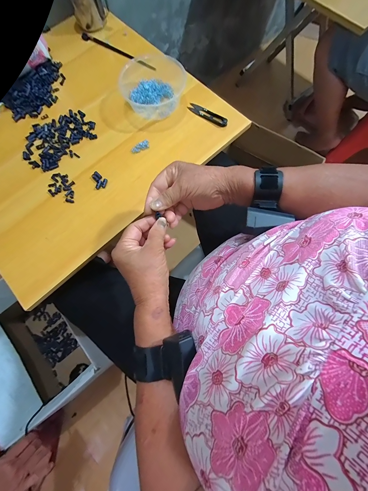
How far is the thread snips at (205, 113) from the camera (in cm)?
48.8
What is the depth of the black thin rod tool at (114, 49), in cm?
54.2
